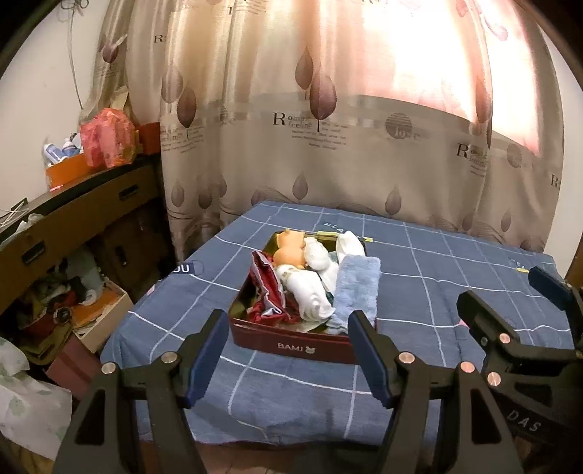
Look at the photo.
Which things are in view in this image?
Curtains, box, bunched cloth items, checked cloth, plastic bag, wooden furniture, gripper parts.

Estimate depth: the point at [292, 345]. Use centimetres.
about 23.8 centimetres

Report the point-to-point distance between the blue checked cloth at [437, 292] and the orange plush toy at [290, 252]. Use centimetres.
about 28.4 centimetres

What is the depth value of the blue towel at [355, 288], in centimetres?
about 26.4 centimetres

Estimate how far the point at [292, 345] lies from the blue towel at [355, 288] in the physical scene. Use centimetres.
about 10.3 centimetres

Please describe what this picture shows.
A box of rolled or bunched cloth items rests on a blue checked surface in front of patterned curtains, with black gripper parts visible in the foreground.

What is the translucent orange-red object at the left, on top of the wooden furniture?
It appears to be a plastic bag.

